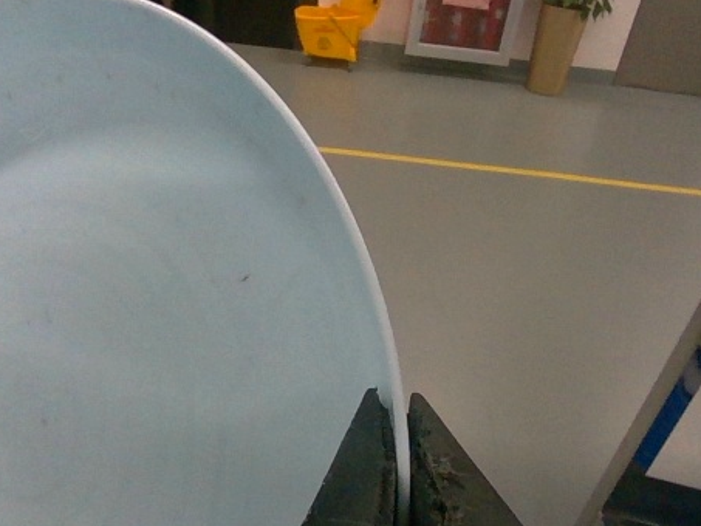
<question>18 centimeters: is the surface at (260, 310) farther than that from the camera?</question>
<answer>Nope.</answer>
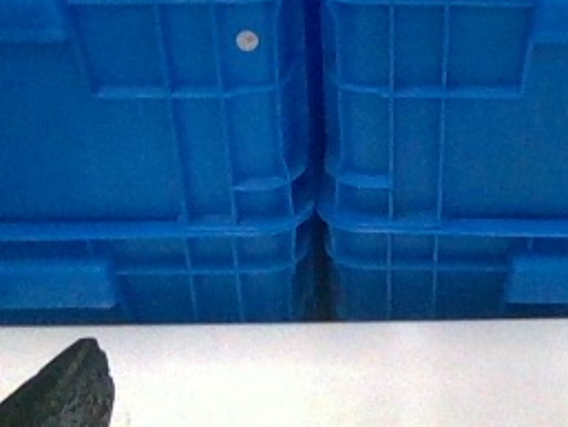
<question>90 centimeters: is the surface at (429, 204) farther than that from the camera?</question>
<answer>Nope.</answer>
